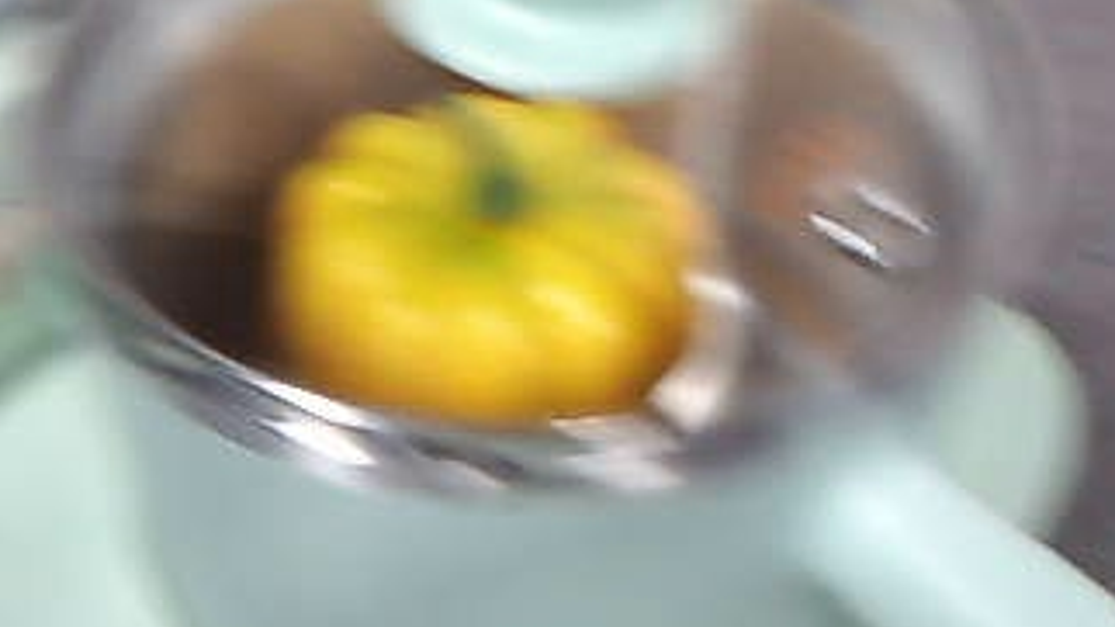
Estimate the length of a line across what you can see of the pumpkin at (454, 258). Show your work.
Actual span ≈ 7.7 cm
Endpoints: (273, 250), (688, 269)
Span in the image = sqrt((688 - 273)^2 + (269 - 250)^2) = 415 px
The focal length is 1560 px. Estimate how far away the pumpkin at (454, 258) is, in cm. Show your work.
Distance = focal length * actual span / span in the image = 1560 * 7.7 / 415 = 28.9 cm
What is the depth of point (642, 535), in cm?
21.8
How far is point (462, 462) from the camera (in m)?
0.205
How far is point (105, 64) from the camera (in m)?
0.259
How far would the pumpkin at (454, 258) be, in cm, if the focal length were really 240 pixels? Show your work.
Distance = focal length * actual span / span in the image = 240 * 7.7 / 415 = 4.5 cm
